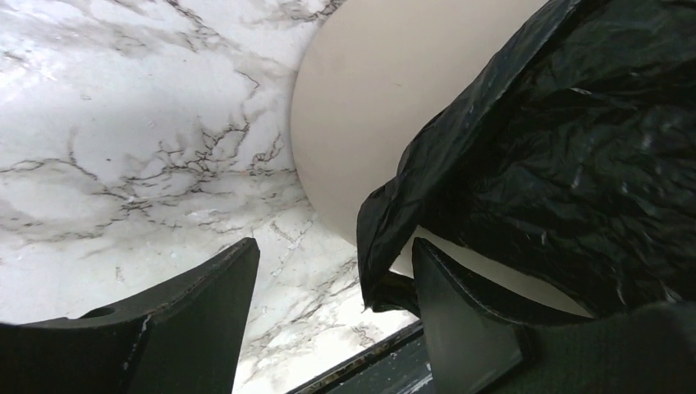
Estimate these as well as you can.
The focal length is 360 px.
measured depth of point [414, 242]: 14.1 cm
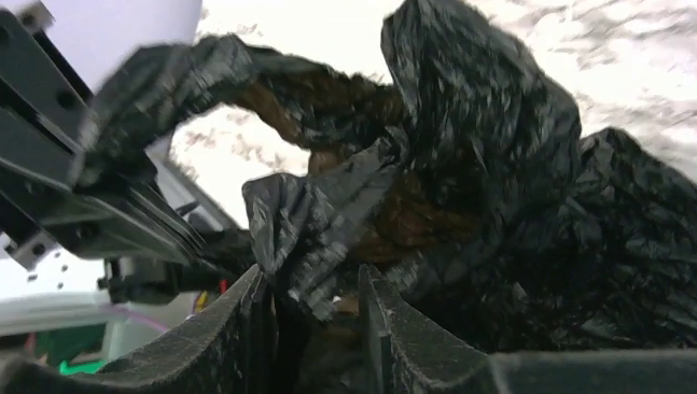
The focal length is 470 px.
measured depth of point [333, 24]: 47.0 cm
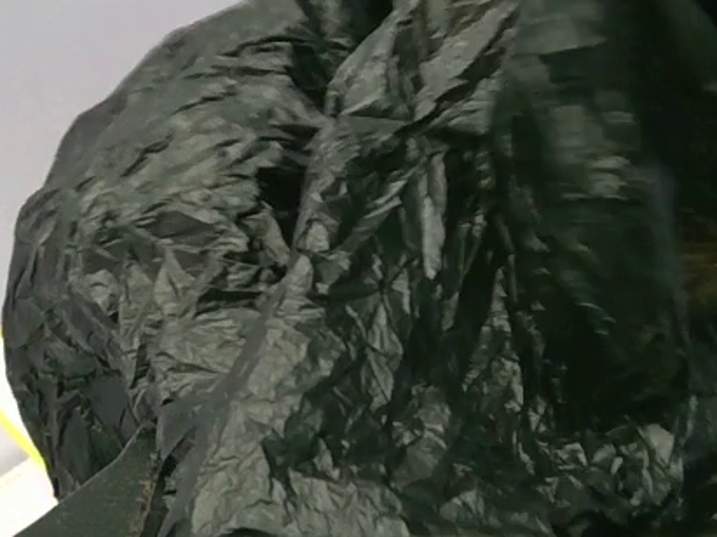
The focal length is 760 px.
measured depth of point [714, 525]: 12.4 cm
